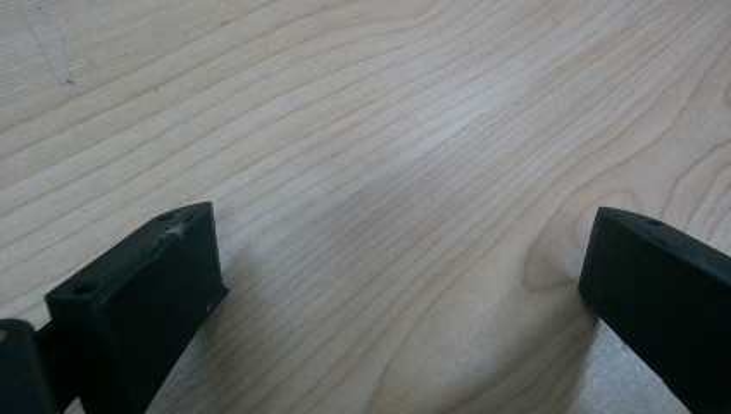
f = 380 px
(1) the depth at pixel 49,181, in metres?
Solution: 0.109 metres.
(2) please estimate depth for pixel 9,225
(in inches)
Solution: 4.1 inches.
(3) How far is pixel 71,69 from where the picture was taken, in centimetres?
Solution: 12.7 centimetres.
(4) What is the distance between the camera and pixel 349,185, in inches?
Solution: 4.3 inches.
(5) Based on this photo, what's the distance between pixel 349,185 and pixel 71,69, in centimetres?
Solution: 10.5 centimetres.
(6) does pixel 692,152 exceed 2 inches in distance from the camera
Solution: Yes.
